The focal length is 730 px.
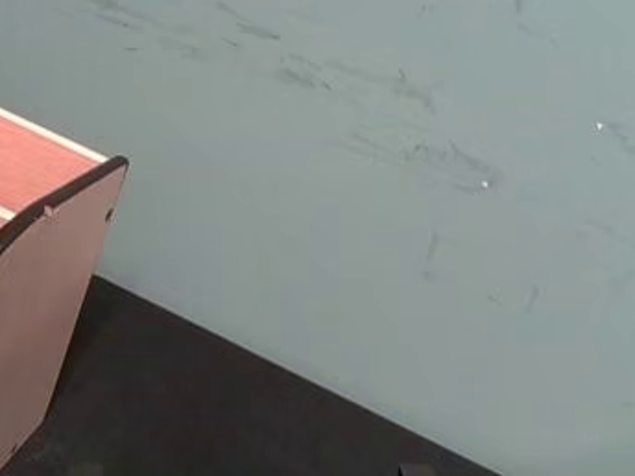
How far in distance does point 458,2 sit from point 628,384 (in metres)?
0.234

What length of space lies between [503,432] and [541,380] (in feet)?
0.137

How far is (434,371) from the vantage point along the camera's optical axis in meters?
0.453

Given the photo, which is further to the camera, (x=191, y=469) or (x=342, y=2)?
(x=342, y=2)

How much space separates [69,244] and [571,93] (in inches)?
10.58

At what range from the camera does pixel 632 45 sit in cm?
38.0

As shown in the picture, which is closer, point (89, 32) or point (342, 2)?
point (342, 2)

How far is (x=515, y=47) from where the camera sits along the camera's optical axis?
388mm

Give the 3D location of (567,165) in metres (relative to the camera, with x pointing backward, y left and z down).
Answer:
(-0.403, -0.129, -0.038)

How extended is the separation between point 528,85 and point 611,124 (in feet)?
0.150

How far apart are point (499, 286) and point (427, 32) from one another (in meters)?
0.148

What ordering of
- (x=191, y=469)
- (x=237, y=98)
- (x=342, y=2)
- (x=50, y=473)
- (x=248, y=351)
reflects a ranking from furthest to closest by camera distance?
1. (x=248, y=351)
2. (x=237, y=98)
3. (x=342, y=2)
4. (x=191, y=469)
5. (x=50, y=473)

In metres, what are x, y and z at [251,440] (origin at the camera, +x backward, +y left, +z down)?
(-0.375, 0.035, 0.105)

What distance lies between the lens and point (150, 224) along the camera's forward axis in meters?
0.454

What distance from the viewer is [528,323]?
43.4 centimetres

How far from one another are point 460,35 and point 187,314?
0.234 m

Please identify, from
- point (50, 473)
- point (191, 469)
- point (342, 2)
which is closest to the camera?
point (50, 473)

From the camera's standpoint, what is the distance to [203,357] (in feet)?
1.381

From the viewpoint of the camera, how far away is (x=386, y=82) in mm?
403

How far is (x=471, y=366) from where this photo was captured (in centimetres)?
44.8

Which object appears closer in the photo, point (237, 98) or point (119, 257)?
point (237, 98)

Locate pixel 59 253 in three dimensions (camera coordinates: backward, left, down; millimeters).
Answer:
(-242, 89, 5)

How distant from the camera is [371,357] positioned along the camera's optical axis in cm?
45.7
